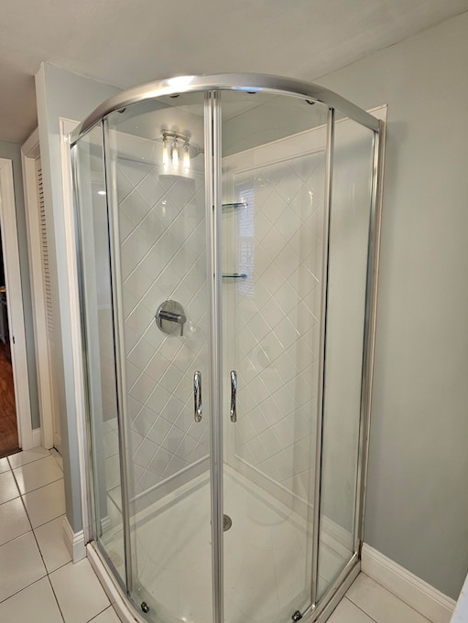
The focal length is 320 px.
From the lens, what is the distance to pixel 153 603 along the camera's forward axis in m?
1.45

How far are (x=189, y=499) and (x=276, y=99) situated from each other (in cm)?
212

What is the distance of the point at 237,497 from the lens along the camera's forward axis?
203 cm

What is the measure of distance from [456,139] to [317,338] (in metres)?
0.99

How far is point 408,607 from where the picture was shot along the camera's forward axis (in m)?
1.57

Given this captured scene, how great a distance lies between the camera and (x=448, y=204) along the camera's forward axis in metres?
1.26

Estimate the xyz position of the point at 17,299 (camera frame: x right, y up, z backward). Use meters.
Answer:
(-1.72, 0.10, -2.42)

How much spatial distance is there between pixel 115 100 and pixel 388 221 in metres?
1.21

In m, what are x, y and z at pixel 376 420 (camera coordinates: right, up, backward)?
(0.66, -0.50, -1.59)

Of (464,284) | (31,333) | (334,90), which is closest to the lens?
(464,284)

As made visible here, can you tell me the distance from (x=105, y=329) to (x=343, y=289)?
120 centimetres

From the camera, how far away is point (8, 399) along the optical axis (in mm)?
3421

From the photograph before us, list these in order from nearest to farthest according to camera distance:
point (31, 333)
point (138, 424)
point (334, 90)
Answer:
point (334, 90) < point (138, 424) < point (31, 333)

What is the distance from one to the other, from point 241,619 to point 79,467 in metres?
0.99

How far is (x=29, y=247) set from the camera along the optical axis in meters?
2.39

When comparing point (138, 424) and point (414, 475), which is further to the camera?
point (138, 424)

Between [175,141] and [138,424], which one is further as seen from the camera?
[138,424]

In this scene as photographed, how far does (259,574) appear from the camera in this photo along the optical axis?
166 cm

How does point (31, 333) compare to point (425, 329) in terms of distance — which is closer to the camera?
point (425, 329)

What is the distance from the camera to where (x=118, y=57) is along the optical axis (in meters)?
1.31

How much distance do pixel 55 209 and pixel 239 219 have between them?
3.18 ft

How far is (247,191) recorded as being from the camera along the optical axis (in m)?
1.81

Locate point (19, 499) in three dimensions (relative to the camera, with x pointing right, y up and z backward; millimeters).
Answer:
(-1434, -1240, -2120)
